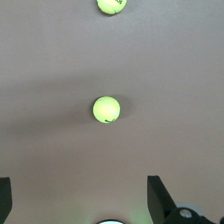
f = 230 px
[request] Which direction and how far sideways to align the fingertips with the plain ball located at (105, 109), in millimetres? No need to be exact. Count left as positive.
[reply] -42
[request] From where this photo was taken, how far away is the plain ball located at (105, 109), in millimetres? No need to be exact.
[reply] 562
